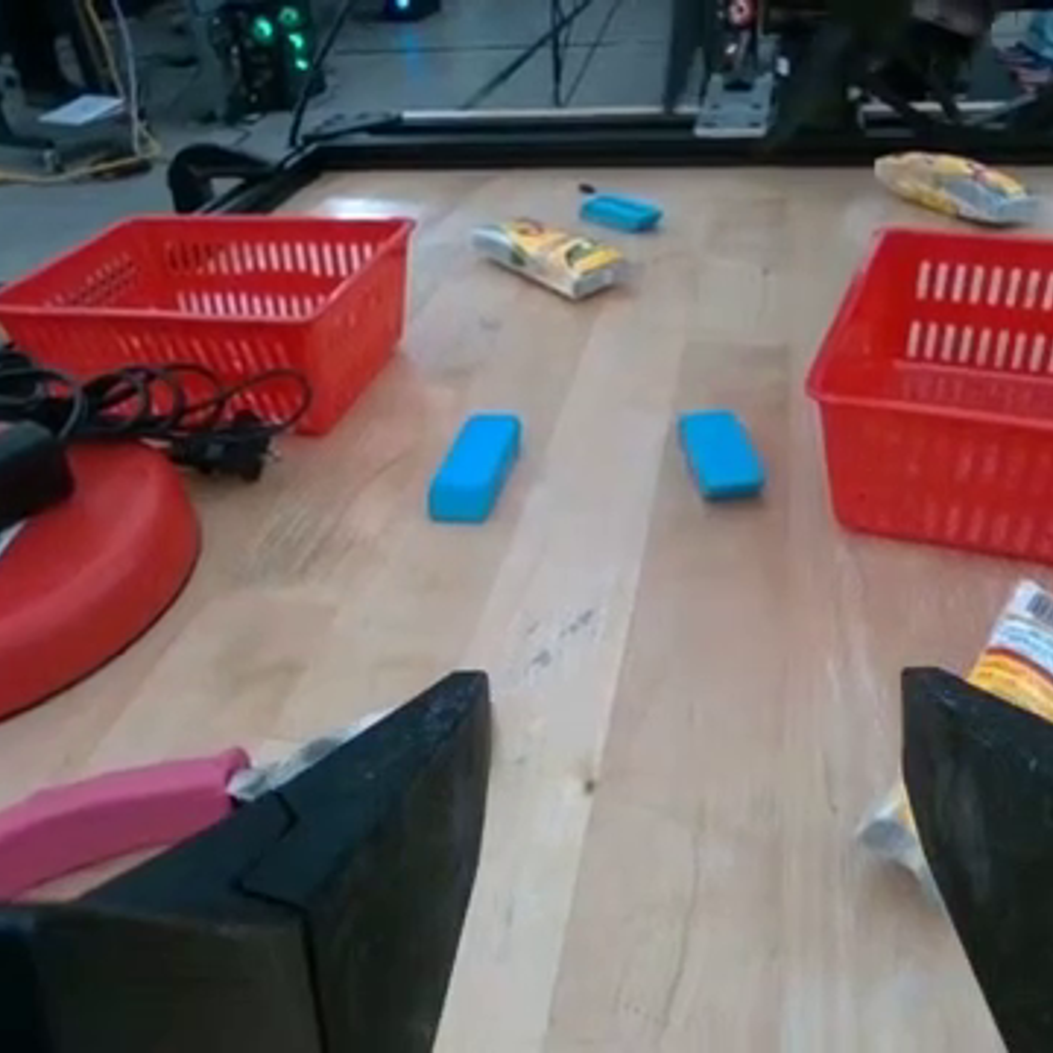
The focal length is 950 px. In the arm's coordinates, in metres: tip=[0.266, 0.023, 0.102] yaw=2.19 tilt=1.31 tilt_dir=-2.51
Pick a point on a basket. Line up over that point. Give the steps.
Basket: pixel (1013, 384)
Going straight down, the gripper lands: below the picture
Gap right in the picture ≈ 0.154 m
Gap up in the picture ≈ 0.277 m
Picture right, in the arm's axes = (cos(yaw), sin(yaw)) = (cos(2.19), sin(2.19)) = (-0.580, 0.814)
Picture up, in the arm's axes = (-sin(yaw), cos(yaw)) = (-0.814, -0.580)
Move = gap right × picture right + gap up × picture up = 0.154 × (-0.580, 0.814) + 0.277 × (-0.814, -0.580) = (-0.315, -0.035) m
New position = tip + move = (0.266, 0.023) + (-0.315, -0.035) = (-0.049, -0.012) m
Length of the move = √((-0.315)² + (-0.035)²) = 0.317 m
Already lined up (within 0.02 m)? 0.317 ≥ 0.02, so no
